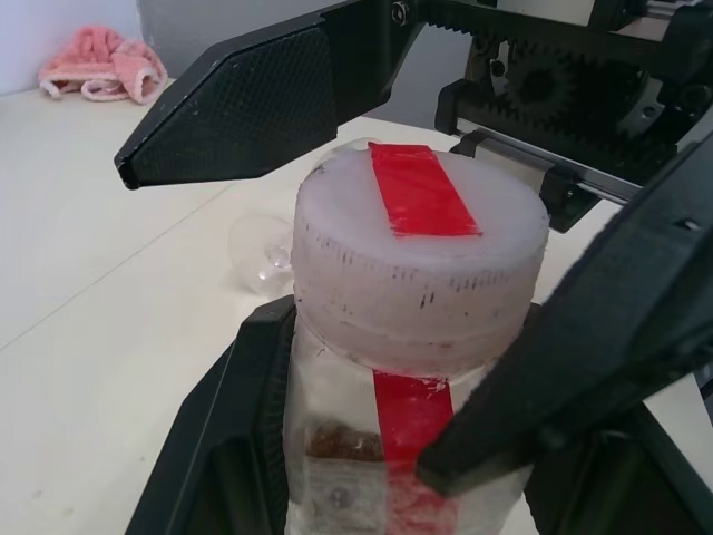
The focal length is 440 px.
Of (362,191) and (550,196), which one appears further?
(550,196)

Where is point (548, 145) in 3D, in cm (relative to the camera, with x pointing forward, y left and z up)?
(10.9, -4.8, 3.1)

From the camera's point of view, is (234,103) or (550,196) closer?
(234,103)

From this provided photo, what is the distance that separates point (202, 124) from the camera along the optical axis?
73 mm

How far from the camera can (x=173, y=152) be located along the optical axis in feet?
0.239

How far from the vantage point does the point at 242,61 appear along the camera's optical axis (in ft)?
0.241

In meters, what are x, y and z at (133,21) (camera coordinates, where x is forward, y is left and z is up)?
(0.754, 0.389, 0.432)

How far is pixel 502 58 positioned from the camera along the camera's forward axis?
106mm

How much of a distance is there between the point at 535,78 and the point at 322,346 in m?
0.083

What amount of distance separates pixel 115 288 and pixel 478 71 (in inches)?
11.28

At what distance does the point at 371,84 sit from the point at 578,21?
45mm

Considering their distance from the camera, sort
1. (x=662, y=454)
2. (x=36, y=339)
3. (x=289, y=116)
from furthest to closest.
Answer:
1. (x=36, y=339)
2. (x=289, y=116)
3. (x=662, y=454)

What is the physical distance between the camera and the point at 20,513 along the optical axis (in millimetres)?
189

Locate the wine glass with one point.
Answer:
(266,250)

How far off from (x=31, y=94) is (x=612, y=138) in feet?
2.540

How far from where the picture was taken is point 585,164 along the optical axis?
0.350 ft

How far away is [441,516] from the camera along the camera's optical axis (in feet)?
0.215

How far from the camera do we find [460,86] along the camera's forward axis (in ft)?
0.398
